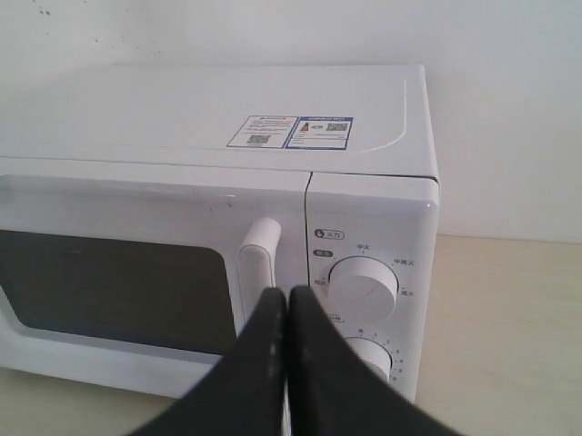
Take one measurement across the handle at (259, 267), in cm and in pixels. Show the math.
Actual size ≈ 2.3 cm
Endpoints: (238, 266), (273, 269)
Size in the image = sqrt((273 - 238)^2 + (269 - 266)^2) = 35 px
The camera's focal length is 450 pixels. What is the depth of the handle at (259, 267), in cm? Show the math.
Distance = focal length * actual size / size in the image = 450 * 2.3 / 35 = 29.6 cm
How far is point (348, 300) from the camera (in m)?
0.295
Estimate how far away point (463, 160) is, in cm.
59.0
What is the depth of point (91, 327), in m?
0.427
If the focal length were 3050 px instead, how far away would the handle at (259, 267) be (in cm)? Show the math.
Distance = focal length * actual size / size in the image = 3050 * 2.3 / 35 = 200.4 cm
